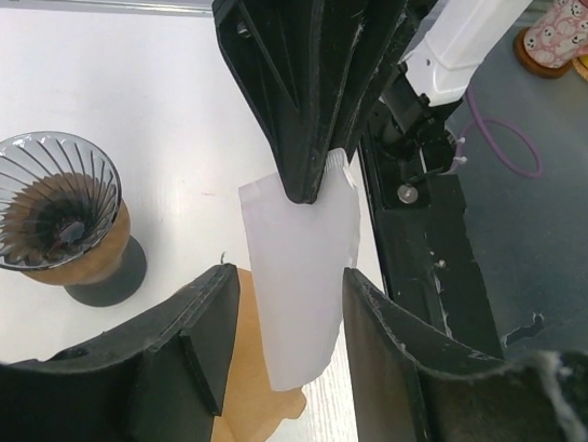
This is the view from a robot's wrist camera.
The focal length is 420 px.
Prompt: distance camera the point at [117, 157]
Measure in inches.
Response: 21.2 inches

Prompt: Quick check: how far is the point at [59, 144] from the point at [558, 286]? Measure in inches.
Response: 24.6 inches

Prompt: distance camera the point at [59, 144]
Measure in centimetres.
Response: 32.9 centimetres

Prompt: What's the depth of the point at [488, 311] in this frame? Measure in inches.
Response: 21.4 inches

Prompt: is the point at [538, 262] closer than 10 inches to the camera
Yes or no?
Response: no

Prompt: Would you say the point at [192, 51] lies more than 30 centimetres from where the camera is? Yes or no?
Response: yes

